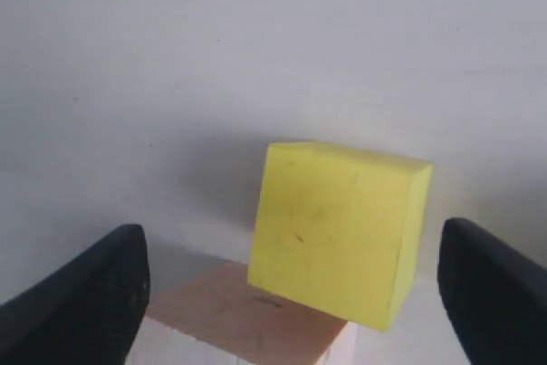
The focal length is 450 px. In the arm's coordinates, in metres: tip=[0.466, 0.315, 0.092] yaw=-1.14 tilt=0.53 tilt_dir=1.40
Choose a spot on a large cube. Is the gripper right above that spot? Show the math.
Large cube: pixel (340, 213)
Going straight down, the gripper lands at: (350, 212)
Gap right in the image ≈ -0.004 m
Gap up in the image ≈ -0.001 m
Image right, in the arm's axes = (cos(yaw), sin(yaw)) = (cos(-1.14), sin(-1.14)) = (0.418, -0.909)
Image up, in the arm's axes = (-sin(yaw), cos(yaw)) = (0.909, 0.418)
Move = gap right × image right + gap up × image up = -0.004 × (0.418, -0.909) + (-0.001) × (0.909, 0.418) = (-0.003, 0.003) m
New position = tip + move = (0.466, 0.315) + (-0.003, 0.003) = (0.463, 0.318) m
Length of the move = √((-0.003)² + 0.003²) = 0.004 m
Lined up (within 0.02 m)? 0.004 < 0.02, so yes
